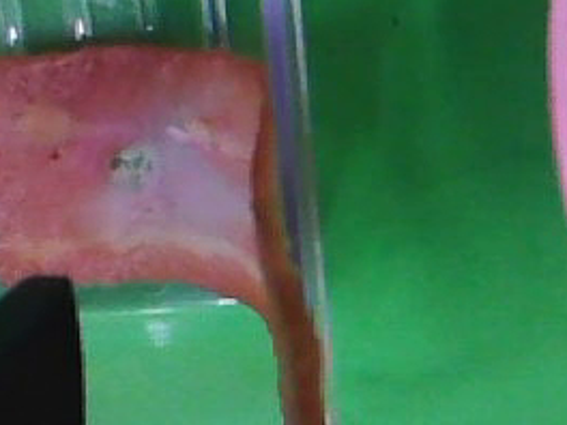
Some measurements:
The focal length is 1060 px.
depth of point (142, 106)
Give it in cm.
About 17.1 cm.
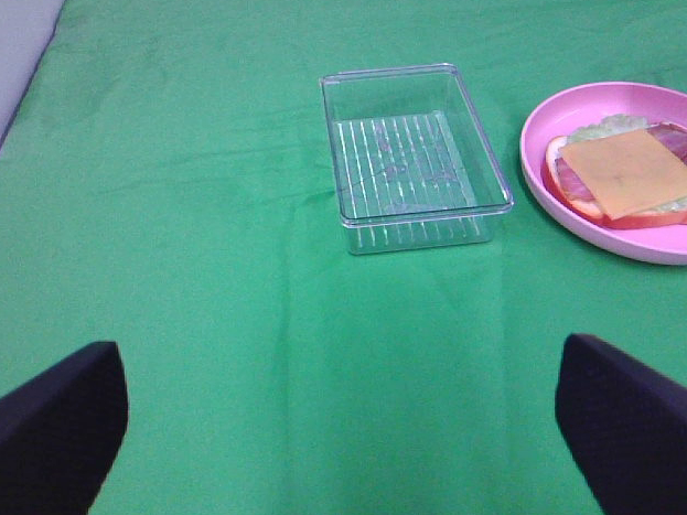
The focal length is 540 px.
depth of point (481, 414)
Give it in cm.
About 36.7 cm.
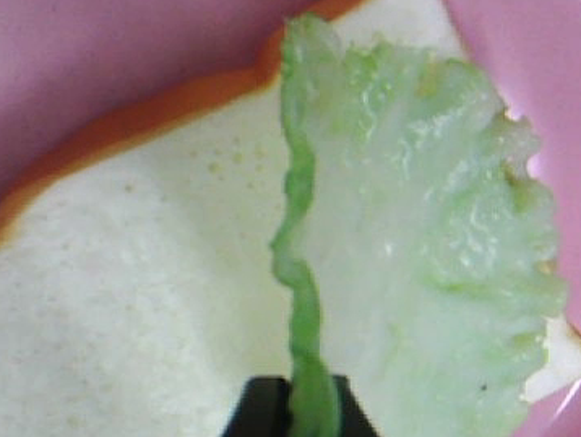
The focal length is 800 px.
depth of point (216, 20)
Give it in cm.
About 16.1 cm.
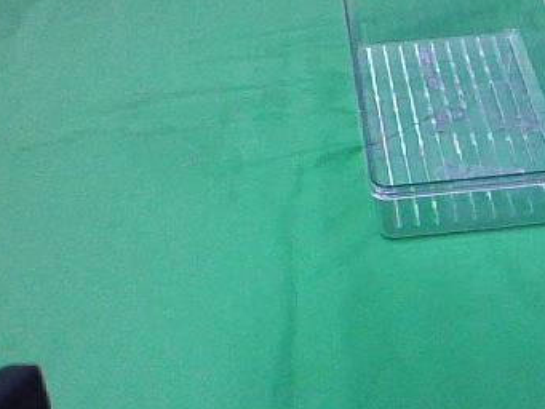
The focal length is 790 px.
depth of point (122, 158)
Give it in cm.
About 50.4 cm.
